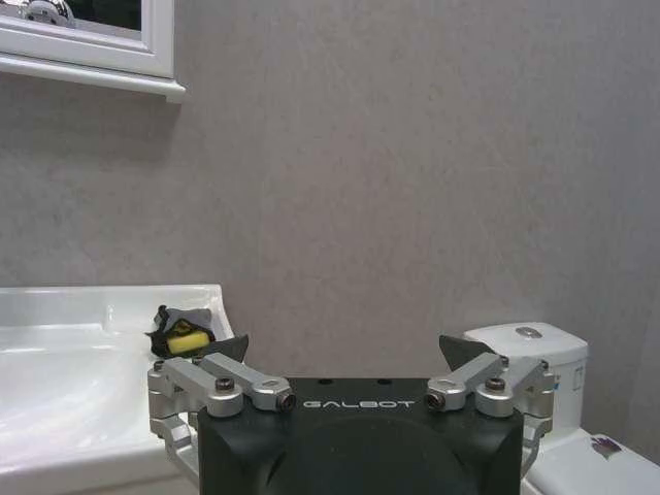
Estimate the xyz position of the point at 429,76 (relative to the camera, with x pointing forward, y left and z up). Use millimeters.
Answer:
(850, -222, 371)

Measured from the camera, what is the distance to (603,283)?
1157 millimetres

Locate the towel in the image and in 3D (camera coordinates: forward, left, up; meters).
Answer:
(184, 332), at (0.598, 0.210, -0.121)

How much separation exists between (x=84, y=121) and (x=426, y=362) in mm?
893

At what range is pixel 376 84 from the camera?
0.812 m

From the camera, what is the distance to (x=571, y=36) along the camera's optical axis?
0.950m

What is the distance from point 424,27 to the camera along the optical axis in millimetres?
821

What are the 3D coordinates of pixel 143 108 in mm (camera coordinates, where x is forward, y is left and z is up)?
(690, 313, 247)

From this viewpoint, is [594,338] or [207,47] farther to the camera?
[594,338]

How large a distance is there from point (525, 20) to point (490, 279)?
24.18 inches

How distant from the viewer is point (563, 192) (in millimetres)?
1043

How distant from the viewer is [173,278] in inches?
30.17

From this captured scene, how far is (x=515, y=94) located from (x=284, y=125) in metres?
0.562

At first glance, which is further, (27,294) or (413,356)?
(413,356)

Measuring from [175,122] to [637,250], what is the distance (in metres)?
1.280

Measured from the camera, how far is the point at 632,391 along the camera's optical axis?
1.285 metres

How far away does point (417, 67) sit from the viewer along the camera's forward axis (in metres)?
0.836

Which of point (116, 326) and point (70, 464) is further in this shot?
point (116, 326)
